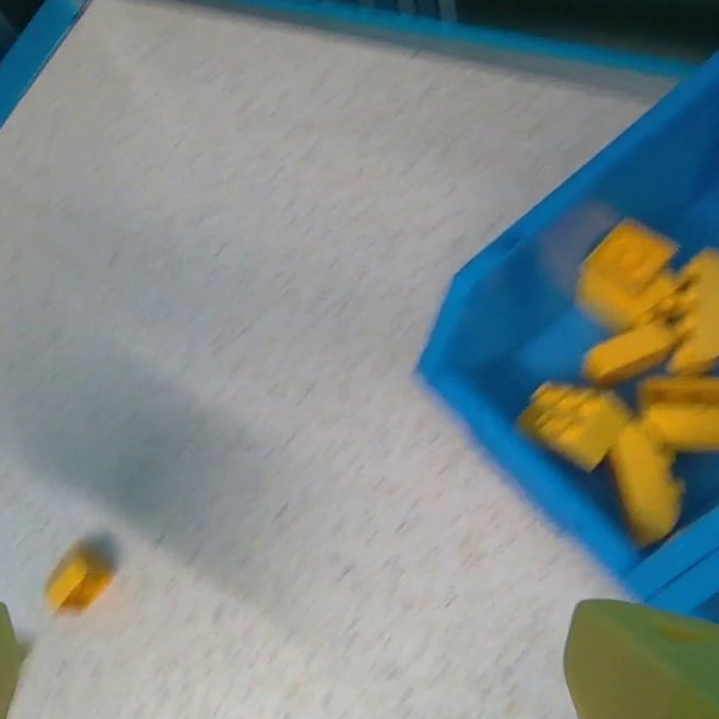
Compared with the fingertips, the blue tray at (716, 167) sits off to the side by 24.4 cm to the right.
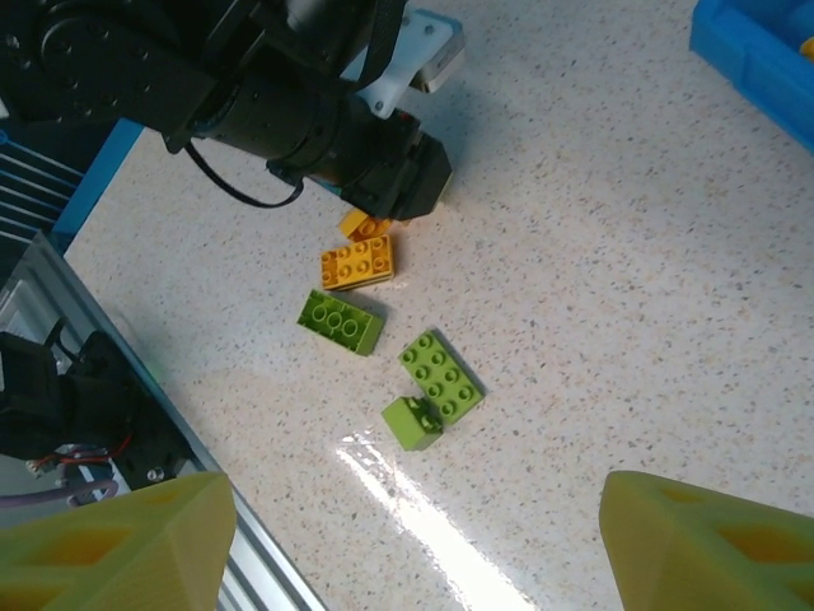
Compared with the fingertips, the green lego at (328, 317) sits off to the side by 6.5 cm to the left.
